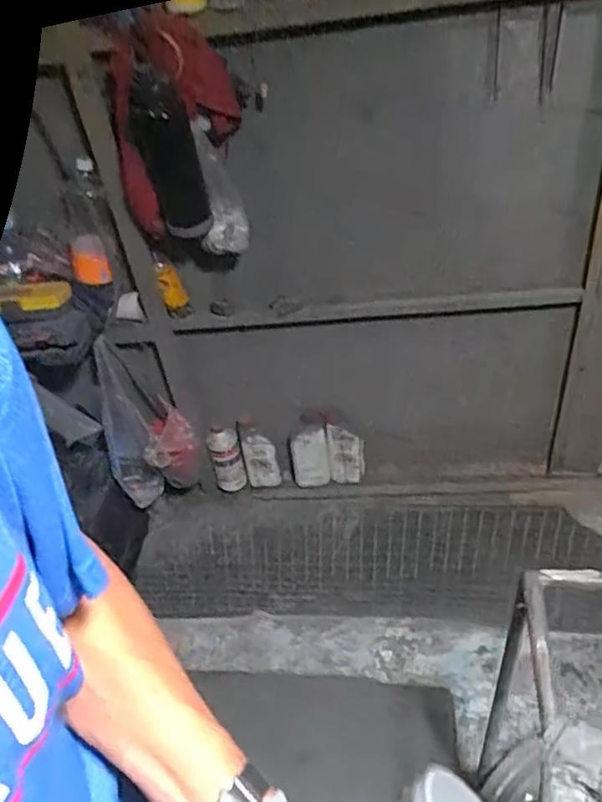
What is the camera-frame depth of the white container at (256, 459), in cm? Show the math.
Edges: (248, 423), (262, 488)
True span parallel to the image plane ≈ 18.1 cm
Apparent span = √((262 − 248)² + (488 − 423)²) = 66 px
Focal length ≈ 630 px
Distance = focal length × true span / apparent span = 630 × 18.1 / 66 = 172.8 cm
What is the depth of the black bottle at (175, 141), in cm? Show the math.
Edges: (144, 63), (187, 240)
True span parallel to the image plane ≈ 32.2 cm
Apparent span = √((187 − 144)² + (240 − 63)²) = 182 px
Distance = focal length × true span / apparent span = 630 × 32.2 / 182 = 111.5 cm
